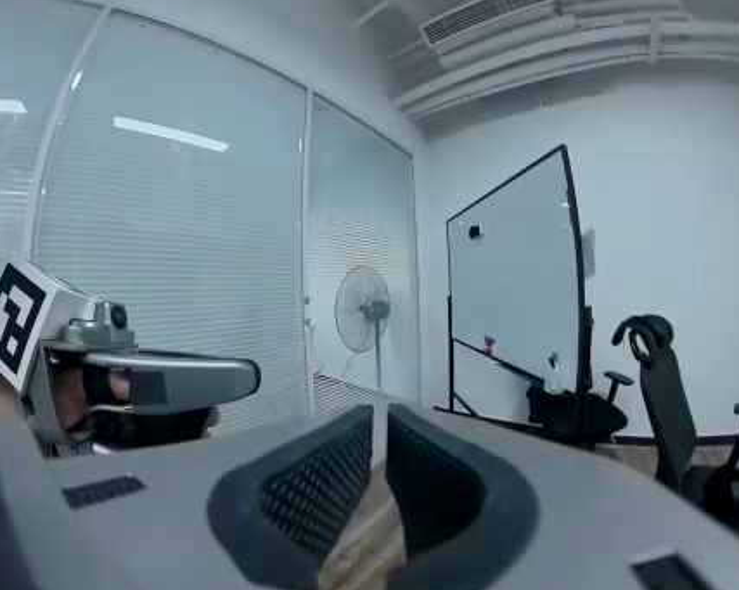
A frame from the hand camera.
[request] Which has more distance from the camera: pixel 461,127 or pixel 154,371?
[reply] pixel 461,127
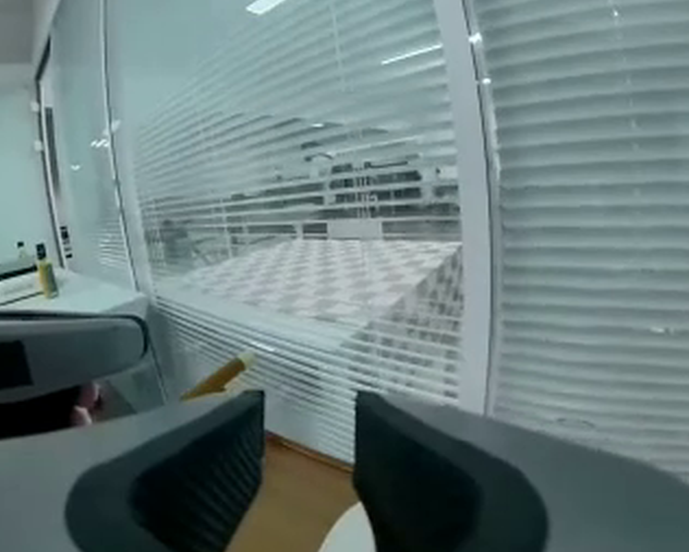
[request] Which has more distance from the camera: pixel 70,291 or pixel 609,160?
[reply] pixel 70,291
